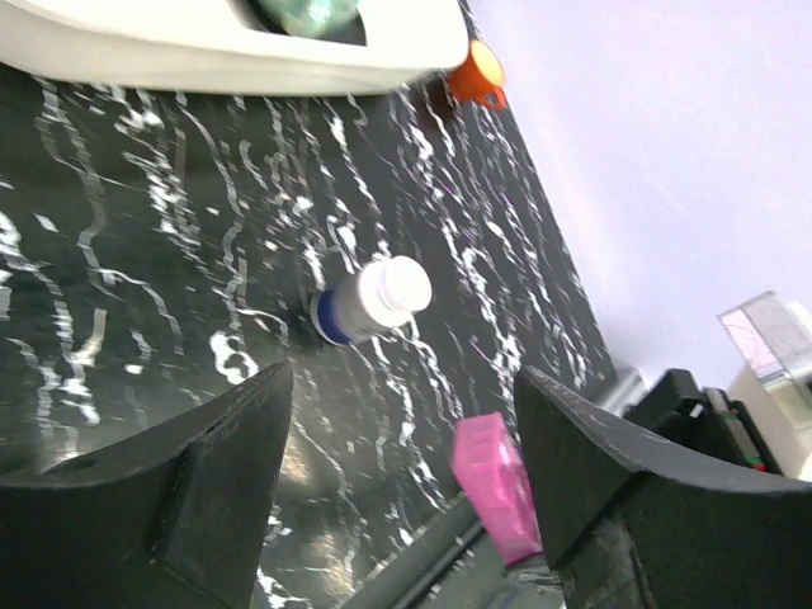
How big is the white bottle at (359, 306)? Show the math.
Physical size ≈ 9.5 cm
Edges: (316, 328), (425, 274)
Apparent size = sqrt((425 - 316)^2 + (328 - 274)^2) = 122 px
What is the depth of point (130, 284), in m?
0.299
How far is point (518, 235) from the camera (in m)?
0.657
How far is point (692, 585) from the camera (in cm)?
6.1
